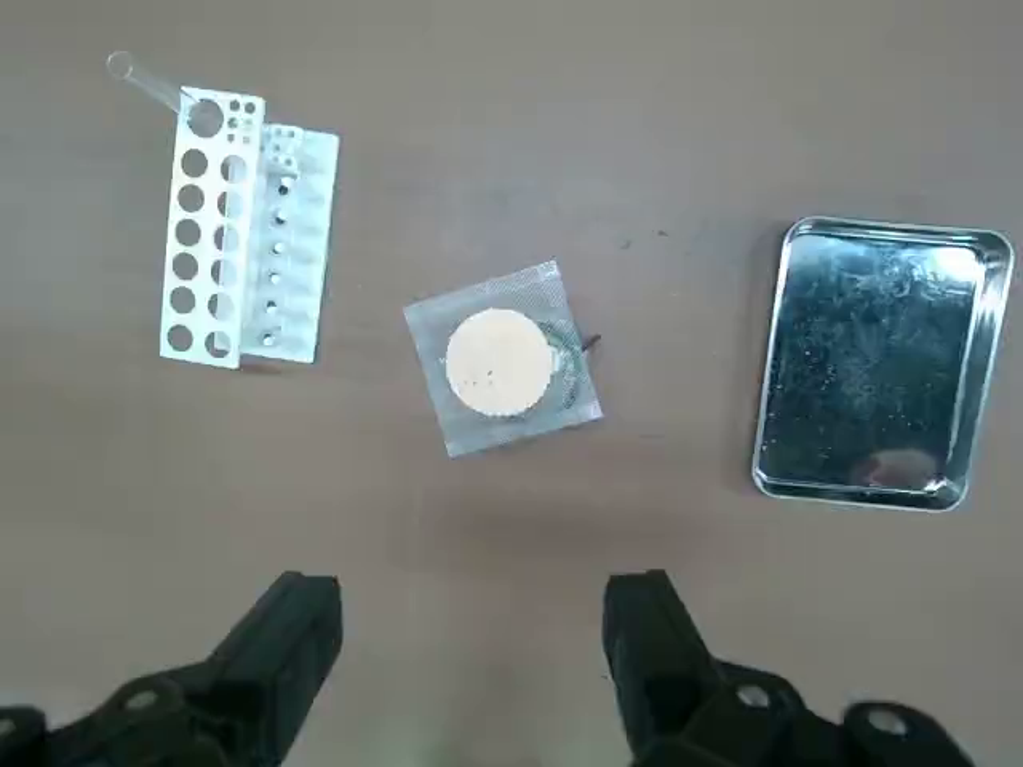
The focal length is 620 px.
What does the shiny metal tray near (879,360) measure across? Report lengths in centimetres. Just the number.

20.6

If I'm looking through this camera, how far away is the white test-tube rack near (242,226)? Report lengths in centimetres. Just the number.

50.6

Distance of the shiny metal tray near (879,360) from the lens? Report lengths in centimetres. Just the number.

58.4

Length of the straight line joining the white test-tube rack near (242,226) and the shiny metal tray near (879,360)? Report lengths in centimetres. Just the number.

58.7

